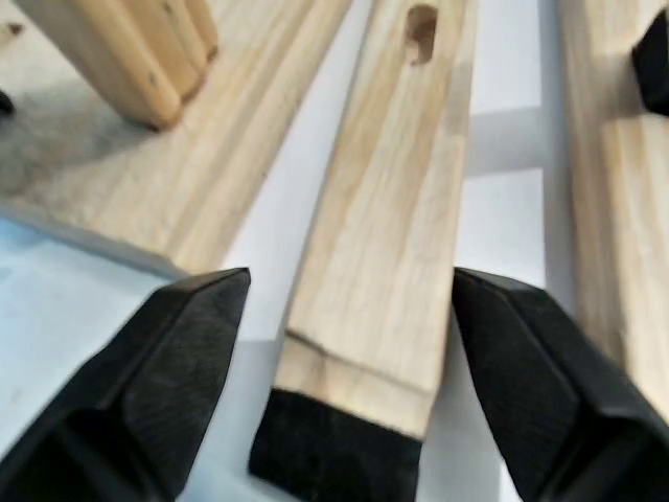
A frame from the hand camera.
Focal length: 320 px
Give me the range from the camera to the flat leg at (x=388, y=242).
9.3 centimeters
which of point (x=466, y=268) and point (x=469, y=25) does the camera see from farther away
Point (x=469, y=25)
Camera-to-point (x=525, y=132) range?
12.3 centimeters
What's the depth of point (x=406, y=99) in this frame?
11.3 centimeters
